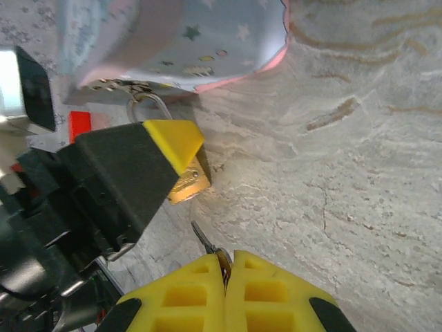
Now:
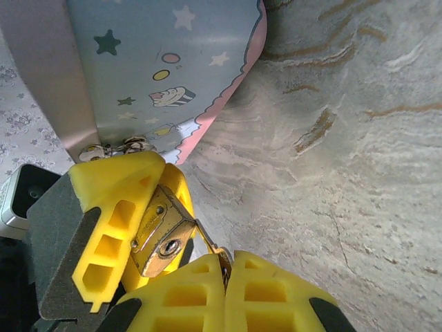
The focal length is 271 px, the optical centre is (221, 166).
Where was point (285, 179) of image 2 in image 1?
[284, 152]
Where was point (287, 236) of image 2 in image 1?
[267, 205]
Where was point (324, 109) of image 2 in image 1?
[350, 98]
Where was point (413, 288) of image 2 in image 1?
[380, 249]
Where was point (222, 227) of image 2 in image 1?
hidden
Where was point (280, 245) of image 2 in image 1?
[254, 212]
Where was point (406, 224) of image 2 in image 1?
[392, 198]
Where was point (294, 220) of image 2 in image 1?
[281, 190]
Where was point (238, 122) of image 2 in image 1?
[248, 93]
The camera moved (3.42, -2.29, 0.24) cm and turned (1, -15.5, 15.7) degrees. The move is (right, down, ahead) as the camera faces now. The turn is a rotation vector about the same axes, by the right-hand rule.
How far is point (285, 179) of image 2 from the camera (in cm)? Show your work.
Same point in image 1: (284, 152)
Lens distortion: small
With the camera's turn undone = (284, 152) rotated by (-1, 15.5, -15.7) degrees = (361, 127)
Parallax in x = 361 - 285 = 76 px
Pixels from centre = 361 - 221 = 140 px
Depth = (focal length * move right - pixels from centre * move ahead) / parallax = (271 * 3.42 - 140 * 0.24) / 76 = (926.82 - 33.6) / 76 = 893.22 / 76 = 11.8 cm
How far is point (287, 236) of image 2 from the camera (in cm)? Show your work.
Same point in image 1: (267, 205)
Lens distortion: small
With the camera's turn undone = (267, 205) rotated by (-1, 15.5, -15.7) degrees = (358, 188)
Parallax in x = 358 - 287 = 71 px
Pixels from centre = 358 - 221 = 137 px
Depth = (focal length * move right - pixels from centre * move ahead) / parallax = (271 * 3.42 - 137 * 0.24) / 71 = (926.82 - 32.88) / 71 = 893.94 / 71 = 12.6 cm
